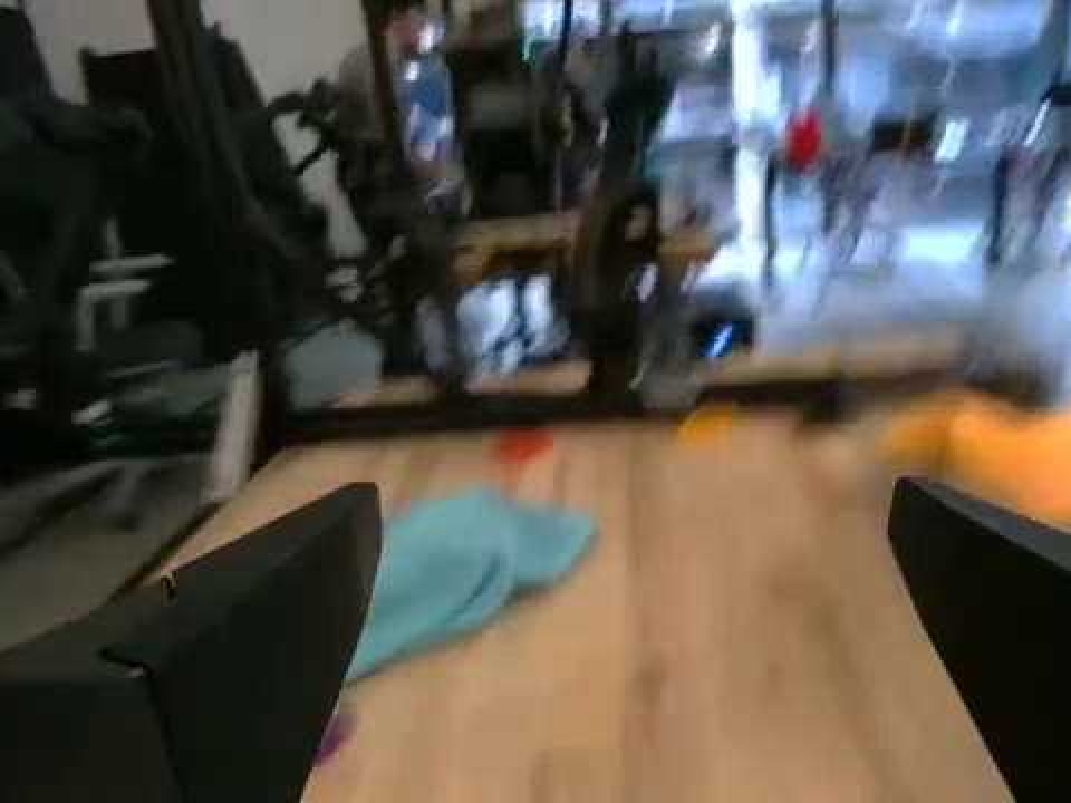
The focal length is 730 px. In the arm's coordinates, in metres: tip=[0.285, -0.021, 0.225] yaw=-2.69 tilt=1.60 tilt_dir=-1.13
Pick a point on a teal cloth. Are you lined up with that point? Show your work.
Teal cloth: pixel (478, 547)
Spot straight below the gripper: below the image
Offset right in the image ~ -0.101 m
Offset up in the image ~ 0.319 m
Image right, in the arm's axes = (cos(yaw), sin(yaw)) = (cos(-2.69), sin(-2.69)) = (-0.900, -0.436)
Image up, in the arm's axes = (-sin(yaw), cos(yaw)) = (0.436, -0.900)
Move = offset right * image right + offset up * image up = -0.101 * (-0.900, -0.436) + 0.319 * (0.436, -0.900) = (0.230, -0.243) m
New position = tip + move = (0.285, -0.021) + (0.230, -0.243) = (0.515, -0.264) m
Distance to move = sqrt(0.230**2 + (-0.243)**2) = 0.335 m
Lined up (within 0.02 m)? 0.335 >= 0.02, so no
